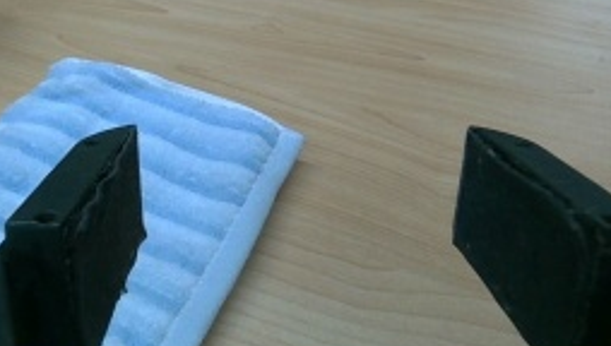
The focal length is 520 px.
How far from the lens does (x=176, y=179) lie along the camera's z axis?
0.24 m

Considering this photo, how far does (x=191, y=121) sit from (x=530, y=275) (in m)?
0.20

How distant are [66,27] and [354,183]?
22.5cm

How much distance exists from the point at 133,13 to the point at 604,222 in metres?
0.34

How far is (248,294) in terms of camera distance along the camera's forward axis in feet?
0.73

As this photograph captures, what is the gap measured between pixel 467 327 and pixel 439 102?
0.13 meters

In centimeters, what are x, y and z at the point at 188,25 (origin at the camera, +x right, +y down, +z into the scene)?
(-7.9, -10.0, 34.1)

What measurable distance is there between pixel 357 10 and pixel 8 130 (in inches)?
9.25

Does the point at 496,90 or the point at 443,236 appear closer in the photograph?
the point at 443,236

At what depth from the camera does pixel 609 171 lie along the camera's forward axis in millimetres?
277

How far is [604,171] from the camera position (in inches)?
10.89

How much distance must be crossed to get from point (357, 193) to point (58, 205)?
0.652 ft

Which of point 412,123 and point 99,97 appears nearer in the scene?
point 99,97

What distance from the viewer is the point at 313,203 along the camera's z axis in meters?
0.25

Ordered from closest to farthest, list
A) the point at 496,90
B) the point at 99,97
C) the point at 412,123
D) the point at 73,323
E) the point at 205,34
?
1. the point at 73,323
2. the point at 99,97
3. the point at 412,123
4. the point at 496,90
5. the point at 205,34

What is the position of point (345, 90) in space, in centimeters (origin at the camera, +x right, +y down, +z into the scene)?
(2.3, -4.9, 30.7)

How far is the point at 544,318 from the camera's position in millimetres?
79

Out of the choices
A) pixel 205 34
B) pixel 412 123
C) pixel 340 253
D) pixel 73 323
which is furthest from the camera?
pixel 205 34

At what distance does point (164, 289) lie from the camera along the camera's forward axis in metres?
0.20

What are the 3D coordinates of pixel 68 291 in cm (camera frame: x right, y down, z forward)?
(-3.1, 1.5, 6.7)

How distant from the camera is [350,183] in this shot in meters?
0.26

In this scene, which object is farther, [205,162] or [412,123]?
[412,123]

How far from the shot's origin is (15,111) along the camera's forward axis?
256 mm
